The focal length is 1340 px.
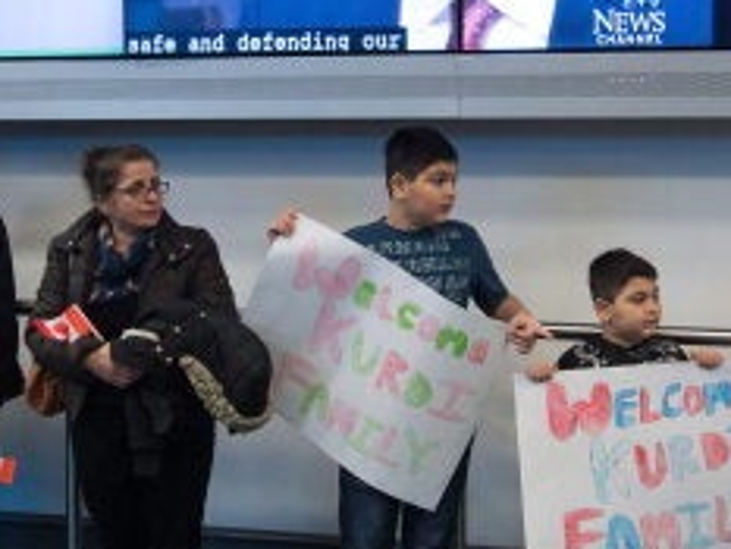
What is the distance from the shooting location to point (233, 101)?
149 inches

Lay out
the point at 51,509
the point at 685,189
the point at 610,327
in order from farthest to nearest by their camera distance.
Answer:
the point at 51,509 → the point at 685,189 → the point at 610,327

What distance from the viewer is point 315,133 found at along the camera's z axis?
12.8 ft

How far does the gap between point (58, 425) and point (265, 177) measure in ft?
3.39

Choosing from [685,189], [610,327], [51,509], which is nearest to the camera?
[610,327]

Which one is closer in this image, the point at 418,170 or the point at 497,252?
the point at 418,170

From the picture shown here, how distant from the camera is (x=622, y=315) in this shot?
3032 mm

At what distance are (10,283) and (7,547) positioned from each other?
3.54 ft

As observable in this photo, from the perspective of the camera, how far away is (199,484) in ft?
11.0

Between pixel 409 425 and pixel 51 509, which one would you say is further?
pixel 51 509

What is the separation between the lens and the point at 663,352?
3.08 m

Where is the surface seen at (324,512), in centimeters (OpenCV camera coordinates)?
(-12, 70, 406)

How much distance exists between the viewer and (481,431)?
385cm

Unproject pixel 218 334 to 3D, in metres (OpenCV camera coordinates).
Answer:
(-0.33, 0.13, 3.13)

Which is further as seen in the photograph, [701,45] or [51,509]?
[51,509]

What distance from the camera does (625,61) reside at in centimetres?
343

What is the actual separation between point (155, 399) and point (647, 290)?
1.17 m

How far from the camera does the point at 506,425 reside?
3.83m

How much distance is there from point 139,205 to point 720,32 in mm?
1518

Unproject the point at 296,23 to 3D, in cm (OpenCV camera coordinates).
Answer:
(-19, -70, 371)

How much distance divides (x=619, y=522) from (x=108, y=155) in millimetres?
1467

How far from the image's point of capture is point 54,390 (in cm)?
338

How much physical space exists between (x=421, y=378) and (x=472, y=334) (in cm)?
16
